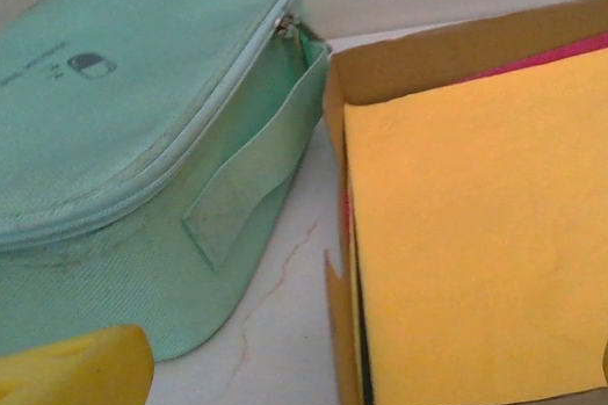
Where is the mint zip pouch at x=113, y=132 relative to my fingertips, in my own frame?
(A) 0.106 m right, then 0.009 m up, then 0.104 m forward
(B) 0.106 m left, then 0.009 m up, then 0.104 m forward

B

